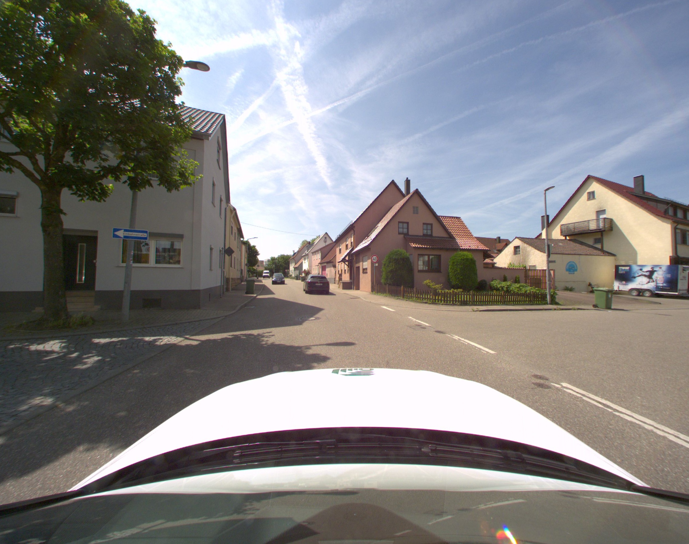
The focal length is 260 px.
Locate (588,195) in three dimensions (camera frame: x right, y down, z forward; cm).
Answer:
(2517, -783, 2713)

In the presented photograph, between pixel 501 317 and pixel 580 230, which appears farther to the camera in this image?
pixel 580 230

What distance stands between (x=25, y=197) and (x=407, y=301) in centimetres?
1527

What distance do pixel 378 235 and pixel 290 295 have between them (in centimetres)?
782

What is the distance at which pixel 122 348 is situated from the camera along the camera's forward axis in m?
5.23

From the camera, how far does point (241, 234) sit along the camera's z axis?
33.3 meters

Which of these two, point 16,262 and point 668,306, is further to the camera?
point 668,306

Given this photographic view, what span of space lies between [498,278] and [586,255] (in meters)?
11.0

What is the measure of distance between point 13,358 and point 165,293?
5154mm

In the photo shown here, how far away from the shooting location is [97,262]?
8772mm

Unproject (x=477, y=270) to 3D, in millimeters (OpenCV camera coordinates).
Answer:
(10062, 4, 20283)

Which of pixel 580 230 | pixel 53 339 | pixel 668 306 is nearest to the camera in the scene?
pixel 53 339

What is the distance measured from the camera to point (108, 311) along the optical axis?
8.52 meters

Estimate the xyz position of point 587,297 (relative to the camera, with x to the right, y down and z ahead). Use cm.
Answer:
(1601, 178, 1731)

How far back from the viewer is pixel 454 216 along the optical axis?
23.7 m

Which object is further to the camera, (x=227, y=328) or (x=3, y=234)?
(x=3, y=234)

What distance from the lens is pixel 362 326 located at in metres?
7.45

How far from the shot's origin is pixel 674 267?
19951mm

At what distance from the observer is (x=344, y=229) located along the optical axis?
96.5 ft

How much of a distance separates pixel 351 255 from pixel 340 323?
17.1 m

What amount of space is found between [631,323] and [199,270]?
15.5m

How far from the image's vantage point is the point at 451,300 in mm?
13190

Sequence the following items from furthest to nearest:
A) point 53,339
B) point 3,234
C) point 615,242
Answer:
point 615,242 → point 3,234 → point 53,339
